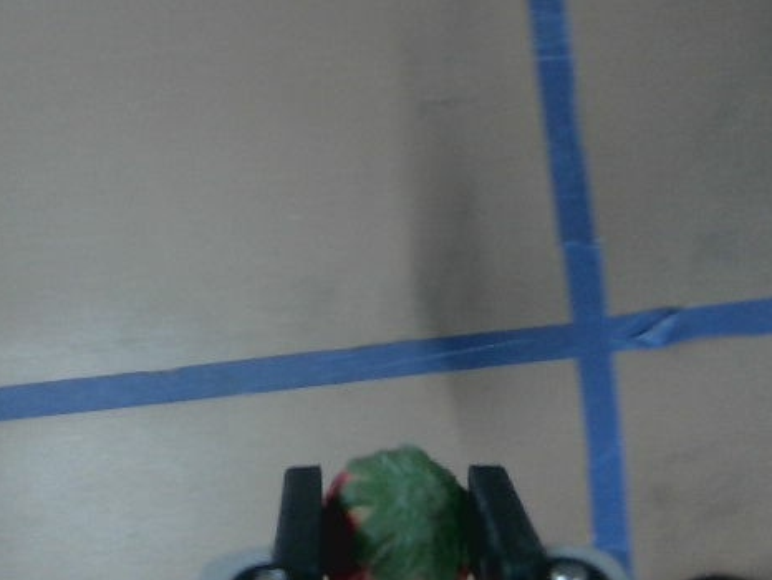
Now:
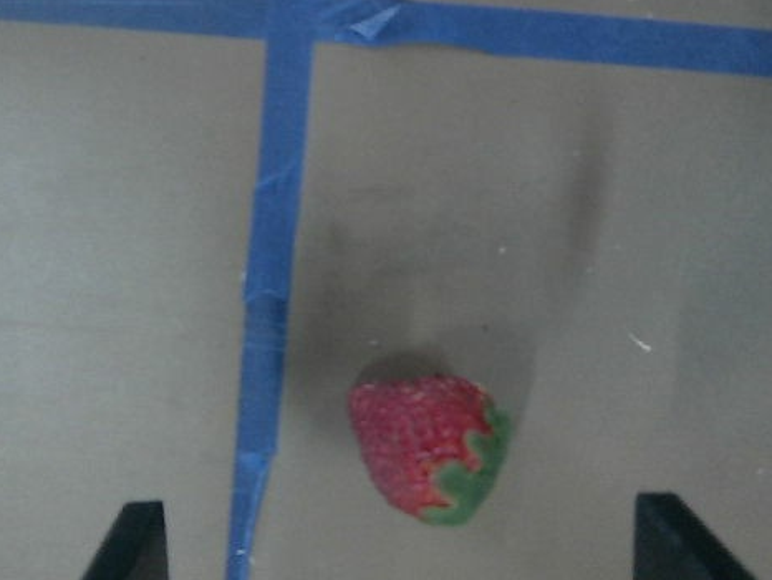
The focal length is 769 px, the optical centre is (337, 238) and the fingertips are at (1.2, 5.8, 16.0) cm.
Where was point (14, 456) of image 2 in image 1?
out of view
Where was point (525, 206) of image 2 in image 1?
out of view
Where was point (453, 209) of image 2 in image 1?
[748, 456]
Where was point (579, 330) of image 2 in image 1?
out of view
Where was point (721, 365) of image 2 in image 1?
out of view
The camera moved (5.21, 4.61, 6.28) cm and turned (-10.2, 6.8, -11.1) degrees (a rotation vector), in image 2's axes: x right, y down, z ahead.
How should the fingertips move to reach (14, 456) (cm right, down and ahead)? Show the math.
In image 1: out of view, so can't triangulate
Depth by eye ≈ 18.3 cm
Right of the camera = (x − centre x) × depth / focal length = (14 − 337) × 18.3 / 769 = -7.7 cm
Down from the camera = (y − centre y) × depth / focal length = (456 − 238) × 18.3 / 769 = 5.2 cm
From the fingertips = (right, down, depth) − fingertips = (-7.7, 5.2, 18.3) − (1.2, 5.8, 16.0) = (-8.9, -0.6, 2.3) cm
Between the fingers? no
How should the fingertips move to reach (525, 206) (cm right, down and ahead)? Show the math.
In image 1: out of view, so can't triangulate
Depth by eye ≈ 17.3 cm
Right of the camera = (x − centre x) × depth / focal length = (525 − 337) × 17.3 / 769 = 4.2 cm
Down from the camera = (y − centre y) × depth / focal length = (206 − 238) × 17.3 / 769 = -0.7 cm
From the fingertips = (right, down, depth) − fingertips = (4.2, -0.7, 17.3) − (1.2, 5.8, 16.0) = (3.0, -6.5, 1.3) cm
Between the fingers? no
